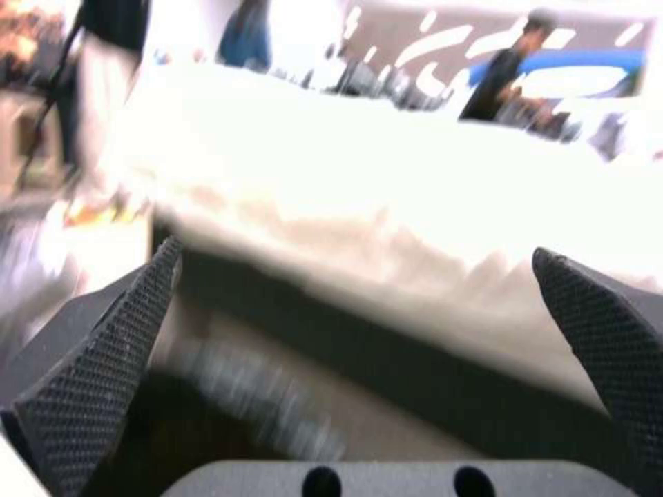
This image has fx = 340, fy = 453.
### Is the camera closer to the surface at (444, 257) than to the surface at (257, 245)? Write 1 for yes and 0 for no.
1

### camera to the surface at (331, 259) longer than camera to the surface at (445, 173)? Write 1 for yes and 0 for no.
1

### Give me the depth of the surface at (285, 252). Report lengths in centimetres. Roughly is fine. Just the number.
56

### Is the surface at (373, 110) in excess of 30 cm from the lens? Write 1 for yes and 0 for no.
1

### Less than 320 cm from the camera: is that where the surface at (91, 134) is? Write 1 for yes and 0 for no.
1

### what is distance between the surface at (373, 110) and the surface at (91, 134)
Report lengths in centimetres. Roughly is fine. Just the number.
151

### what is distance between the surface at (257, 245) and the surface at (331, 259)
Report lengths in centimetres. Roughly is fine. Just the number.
14

